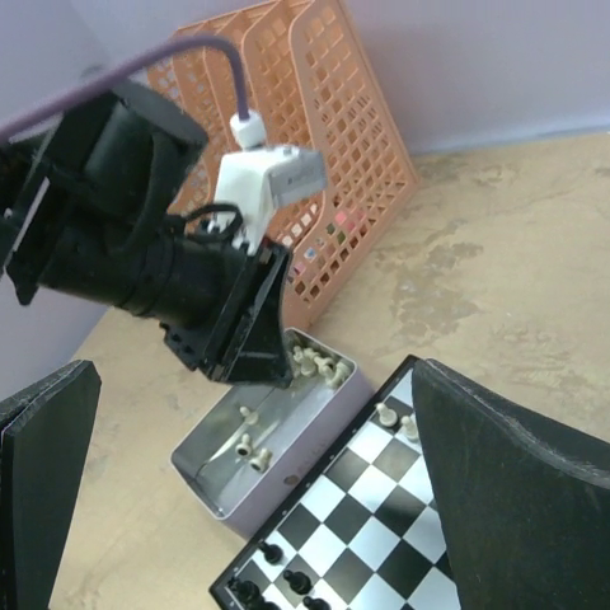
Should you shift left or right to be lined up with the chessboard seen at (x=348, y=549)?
Right.
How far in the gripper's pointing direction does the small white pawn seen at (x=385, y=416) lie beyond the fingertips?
15.7 centimetres.
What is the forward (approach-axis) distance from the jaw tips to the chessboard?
4.5 centimetres.
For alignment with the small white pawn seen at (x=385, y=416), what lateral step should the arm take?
11.5 centimetres right.
